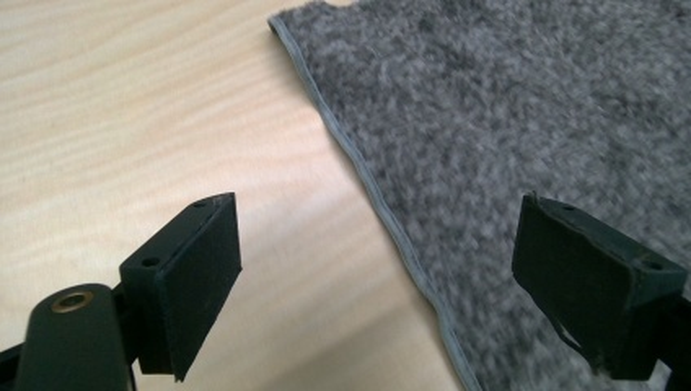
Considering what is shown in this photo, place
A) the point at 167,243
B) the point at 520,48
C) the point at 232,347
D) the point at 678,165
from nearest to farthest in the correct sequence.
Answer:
the point at 167,243 → the point at 232,347 → the point at 678,165 → the point at 520,48

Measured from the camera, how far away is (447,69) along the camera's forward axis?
191 millimetres

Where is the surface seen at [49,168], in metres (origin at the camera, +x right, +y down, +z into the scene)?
(-0.124, -0.011, 0.147)

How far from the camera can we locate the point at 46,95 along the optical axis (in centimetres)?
16.2

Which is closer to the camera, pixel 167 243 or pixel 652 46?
pixel 167 243

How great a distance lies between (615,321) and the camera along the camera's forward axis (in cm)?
6.5

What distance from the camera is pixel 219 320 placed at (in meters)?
0.13

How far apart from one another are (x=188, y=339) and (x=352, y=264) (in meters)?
0.08

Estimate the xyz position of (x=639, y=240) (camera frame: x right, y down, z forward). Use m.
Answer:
(0.128, 0.019, 0.153)

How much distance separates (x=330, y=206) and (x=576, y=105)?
146 mm

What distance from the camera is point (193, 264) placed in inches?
2.83

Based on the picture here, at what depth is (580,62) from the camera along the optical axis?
203mm

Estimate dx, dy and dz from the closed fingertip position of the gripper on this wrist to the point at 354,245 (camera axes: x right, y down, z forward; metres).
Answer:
(-0.006, 0.013, 0.031)

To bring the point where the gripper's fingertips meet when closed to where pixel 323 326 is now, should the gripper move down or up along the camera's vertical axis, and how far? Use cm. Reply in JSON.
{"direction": "down", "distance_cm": 4.1}

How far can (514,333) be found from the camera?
0.13 m

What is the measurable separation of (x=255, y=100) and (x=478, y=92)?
0.12m

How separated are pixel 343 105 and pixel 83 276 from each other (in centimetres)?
12.9

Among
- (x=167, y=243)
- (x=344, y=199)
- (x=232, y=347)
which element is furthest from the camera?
(x=344, y=199)

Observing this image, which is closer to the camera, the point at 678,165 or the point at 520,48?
the point at 678,165

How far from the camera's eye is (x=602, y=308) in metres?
0.07

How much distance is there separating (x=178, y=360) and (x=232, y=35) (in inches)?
6.79

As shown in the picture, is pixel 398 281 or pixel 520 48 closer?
pixel 398 281

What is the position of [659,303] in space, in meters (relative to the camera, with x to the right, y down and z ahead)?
(0.055, 0.019, 0.062)

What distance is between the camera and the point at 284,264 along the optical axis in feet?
0.45

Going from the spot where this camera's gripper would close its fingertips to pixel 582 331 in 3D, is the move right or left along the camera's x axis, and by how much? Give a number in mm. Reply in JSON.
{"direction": "right", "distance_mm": 40}

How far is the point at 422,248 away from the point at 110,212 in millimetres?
127

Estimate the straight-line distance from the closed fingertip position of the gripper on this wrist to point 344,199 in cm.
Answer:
4.0
